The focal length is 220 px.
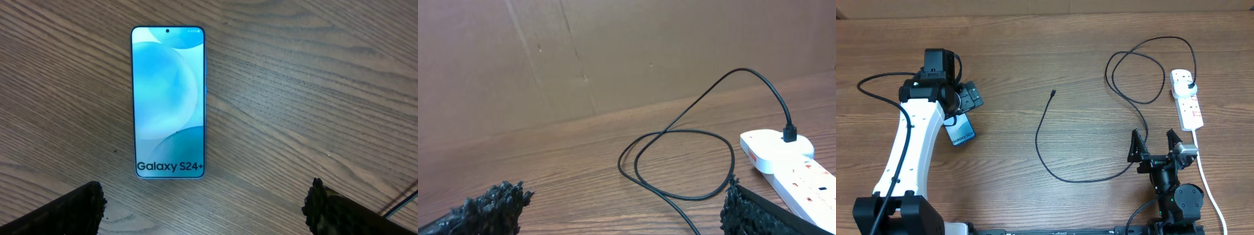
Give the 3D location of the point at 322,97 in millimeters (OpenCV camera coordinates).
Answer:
(125, -22, 236)

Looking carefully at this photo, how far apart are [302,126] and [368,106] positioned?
3.04 inches

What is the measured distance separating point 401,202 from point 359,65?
0.562 feet

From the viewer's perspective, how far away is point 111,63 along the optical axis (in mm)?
226

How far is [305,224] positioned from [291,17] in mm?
235

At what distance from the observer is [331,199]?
0.08 meters

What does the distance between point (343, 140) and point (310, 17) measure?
140mm

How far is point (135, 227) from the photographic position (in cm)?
24.8

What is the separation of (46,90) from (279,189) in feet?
0.92

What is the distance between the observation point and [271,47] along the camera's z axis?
22.8 cm

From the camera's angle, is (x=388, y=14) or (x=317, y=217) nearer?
(x=317, y=217)

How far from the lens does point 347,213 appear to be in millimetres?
72

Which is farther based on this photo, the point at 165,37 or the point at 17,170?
the point at 17,170

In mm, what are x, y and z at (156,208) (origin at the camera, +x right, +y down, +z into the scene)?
(-60, 104, 245)

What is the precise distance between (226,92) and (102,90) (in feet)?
0.43

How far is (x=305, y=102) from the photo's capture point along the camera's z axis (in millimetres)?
236

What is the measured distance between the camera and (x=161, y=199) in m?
0.24

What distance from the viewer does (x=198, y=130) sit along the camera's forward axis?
0.743 feet

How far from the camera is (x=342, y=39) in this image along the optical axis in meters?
0.23

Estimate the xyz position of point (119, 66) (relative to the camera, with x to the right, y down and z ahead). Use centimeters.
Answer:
(-9.5, -5.4, 22.6)

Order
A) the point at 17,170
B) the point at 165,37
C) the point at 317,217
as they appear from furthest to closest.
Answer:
the point at 17,170 → the point at 165,37 → the point at 317,217

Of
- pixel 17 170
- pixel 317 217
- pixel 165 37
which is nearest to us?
pixel 317 217
